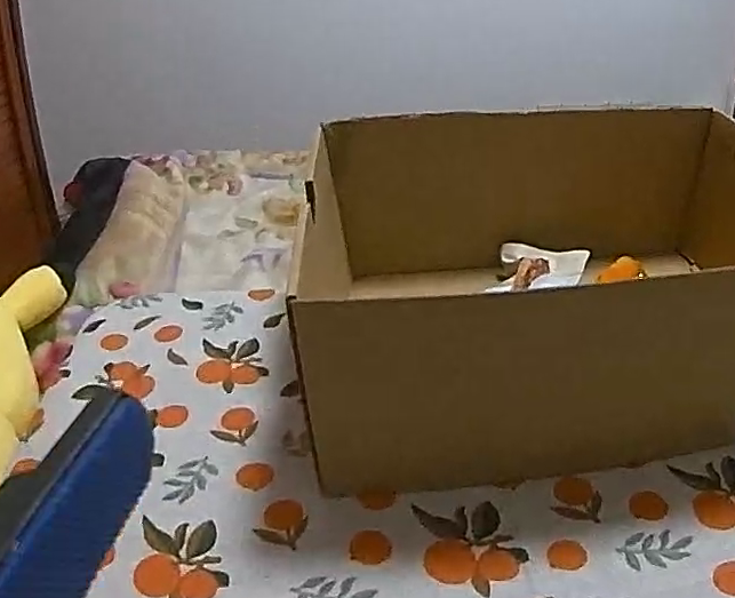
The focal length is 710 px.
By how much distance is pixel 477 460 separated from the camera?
13.53 inches

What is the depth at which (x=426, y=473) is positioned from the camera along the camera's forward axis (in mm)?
348

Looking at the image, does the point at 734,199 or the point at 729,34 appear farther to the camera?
the point at 729,34

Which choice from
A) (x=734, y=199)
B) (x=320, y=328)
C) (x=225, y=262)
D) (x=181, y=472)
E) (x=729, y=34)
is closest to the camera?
(x=320, y=328)

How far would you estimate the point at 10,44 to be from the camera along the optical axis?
1.119 meters

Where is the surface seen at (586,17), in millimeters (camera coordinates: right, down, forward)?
(711, -911, 2084)

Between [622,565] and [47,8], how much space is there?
230.8 cm

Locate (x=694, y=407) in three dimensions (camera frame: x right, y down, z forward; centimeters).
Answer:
(16.6, 6.0, 33.2)

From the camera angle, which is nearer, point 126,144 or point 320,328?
point 320,328

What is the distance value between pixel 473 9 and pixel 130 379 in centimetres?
194.3

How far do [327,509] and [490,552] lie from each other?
0.086 m

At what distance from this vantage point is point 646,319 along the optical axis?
11.65 inches

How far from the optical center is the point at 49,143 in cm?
223.5

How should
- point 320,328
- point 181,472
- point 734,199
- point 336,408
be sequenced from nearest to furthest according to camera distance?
point 320,328, point 336,408, point 181,472, point 734,199

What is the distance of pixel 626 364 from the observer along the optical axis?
1.021 feet

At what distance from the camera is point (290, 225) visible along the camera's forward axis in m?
1.288

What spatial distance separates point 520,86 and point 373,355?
2.096 m

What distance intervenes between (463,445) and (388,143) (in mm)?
244

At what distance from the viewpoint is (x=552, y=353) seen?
30.5 centimetres

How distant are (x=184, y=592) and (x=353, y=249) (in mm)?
299

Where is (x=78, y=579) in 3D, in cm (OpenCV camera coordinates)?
(-4.2, 4.1, 9.0)

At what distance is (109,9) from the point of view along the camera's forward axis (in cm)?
200.9

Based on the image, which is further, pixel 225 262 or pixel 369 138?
pixel 225 262
